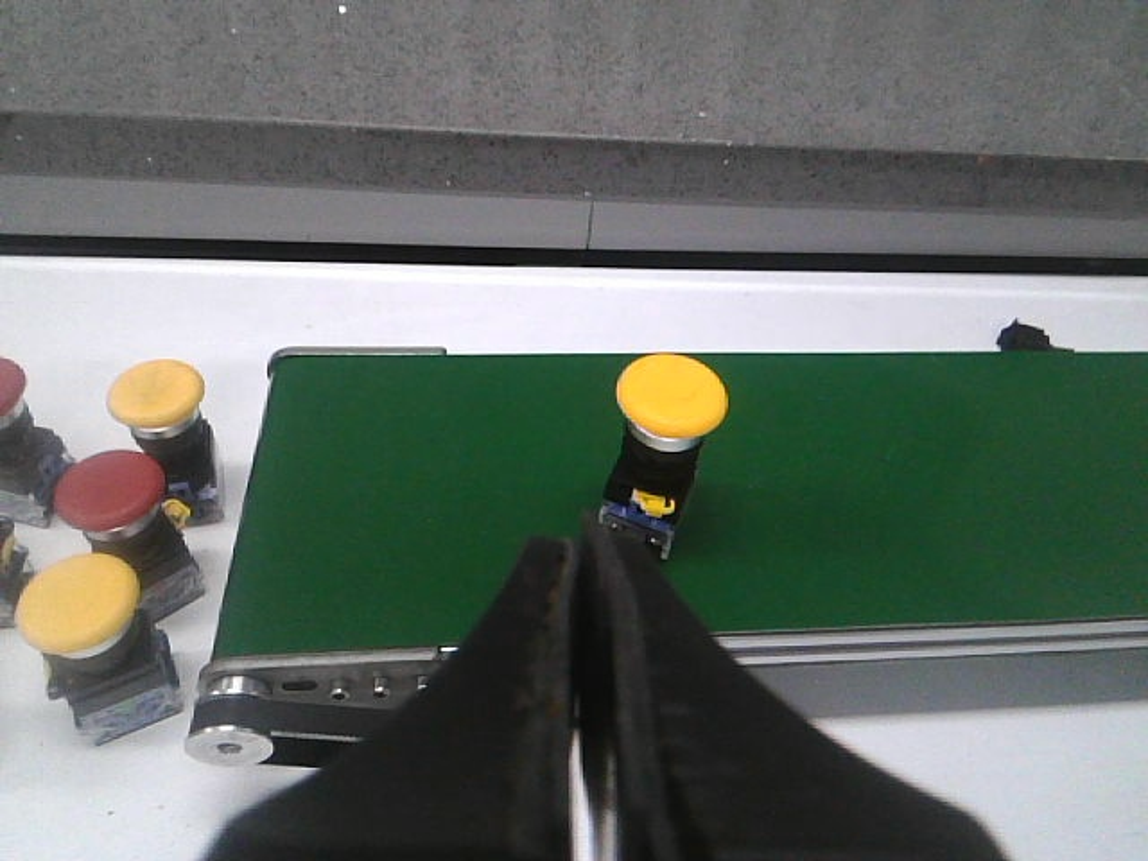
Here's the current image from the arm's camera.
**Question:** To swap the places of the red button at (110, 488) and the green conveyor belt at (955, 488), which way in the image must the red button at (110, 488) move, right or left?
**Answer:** right

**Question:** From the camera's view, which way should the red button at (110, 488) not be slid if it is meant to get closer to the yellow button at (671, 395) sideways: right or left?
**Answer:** left

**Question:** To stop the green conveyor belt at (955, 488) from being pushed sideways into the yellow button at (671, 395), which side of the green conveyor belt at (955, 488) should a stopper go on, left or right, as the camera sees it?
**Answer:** left

